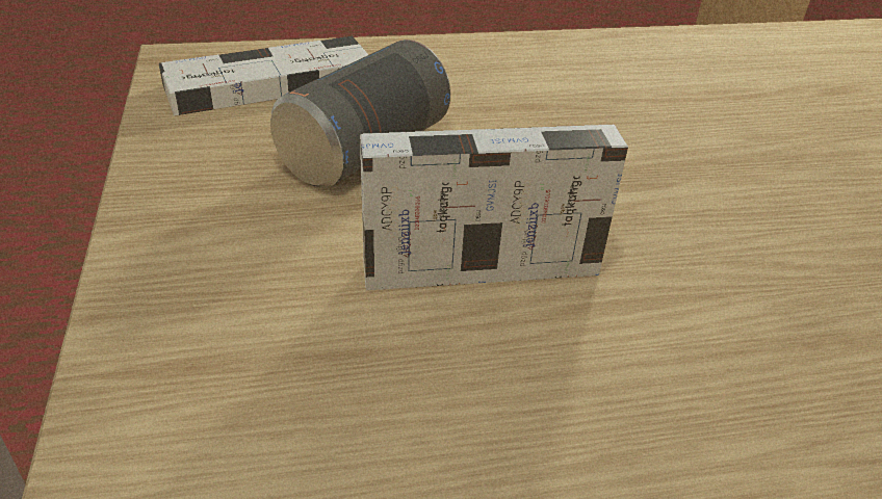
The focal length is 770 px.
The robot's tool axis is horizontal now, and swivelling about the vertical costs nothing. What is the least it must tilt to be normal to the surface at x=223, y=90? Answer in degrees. ~1°.
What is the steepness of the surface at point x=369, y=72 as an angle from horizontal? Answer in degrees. ~11°.
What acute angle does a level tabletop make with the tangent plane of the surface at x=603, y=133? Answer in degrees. ~0°.
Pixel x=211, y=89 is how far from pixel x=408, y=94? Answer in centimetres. ~16.5 cm.
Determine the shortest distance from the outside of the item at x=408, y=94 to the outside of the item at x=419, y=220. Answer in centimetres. ~6.6 cm.
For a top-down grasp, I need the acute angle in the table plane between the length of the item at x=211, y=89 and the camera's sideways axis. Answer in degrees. ~24°.
